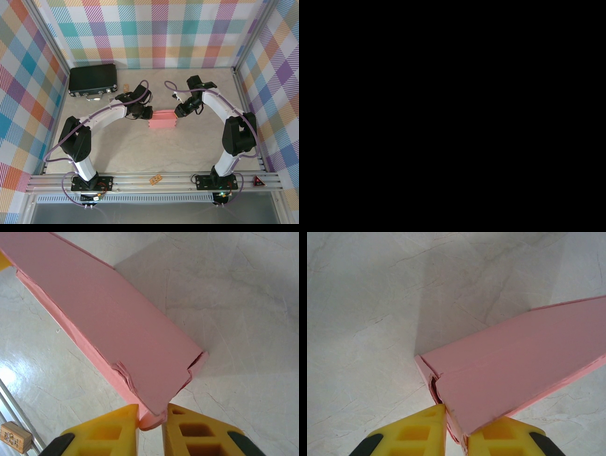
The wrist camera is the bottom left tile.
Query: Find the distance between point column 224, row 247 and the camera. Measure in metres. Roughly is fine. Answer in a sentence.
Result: Point column 224, row 247 lies at roughly 0.18 metres from the camera.
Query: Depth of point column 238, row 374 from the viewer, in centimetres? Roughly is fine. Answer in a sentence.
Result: Point column 238, row 374 has a depth from the camera of 18 centimetres.
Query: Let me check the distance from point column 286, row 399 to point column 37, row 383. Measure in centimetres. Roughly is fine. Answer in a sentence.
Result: Point column 286, row 399 and point column 37, row 383 sit about 33 centimetres from each other.
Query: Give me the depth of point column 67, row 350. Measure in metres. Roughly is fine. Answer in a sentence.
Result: In this image, the depth of point column 67, row 350 is roughly 0.26 metres.
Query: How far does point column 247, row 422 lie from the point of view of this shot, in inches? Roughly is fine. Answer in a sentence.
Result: Point column 247, row 422 lies at roughly 7 inches from the camera.
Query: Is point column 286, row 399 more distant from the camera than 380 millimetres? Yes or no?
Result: No.
